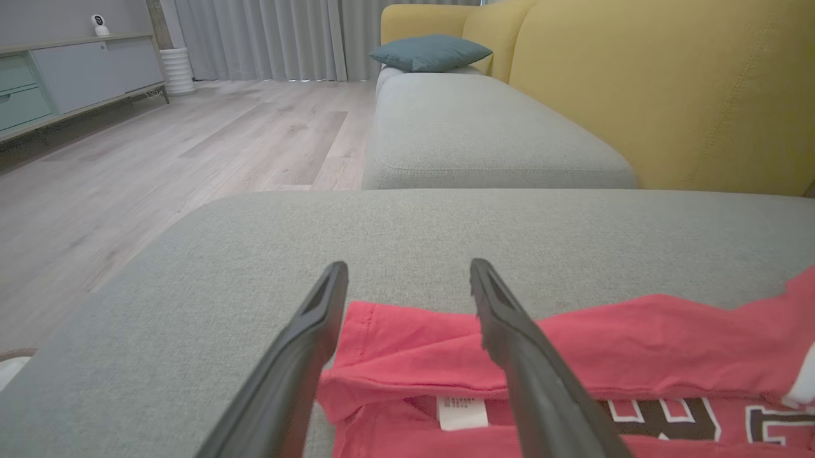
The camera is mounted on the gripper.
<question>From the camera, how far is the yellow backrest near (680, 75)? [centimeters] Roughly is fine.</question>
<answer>approx. 56 centimetres</answer>
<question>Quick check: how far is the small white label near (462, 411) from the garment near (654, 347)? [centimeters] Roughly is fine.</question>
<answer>approx. 13 centimetres</answer>
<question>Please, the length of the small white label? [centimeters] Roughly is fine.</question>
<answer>approx. 3 centimetres</answer>
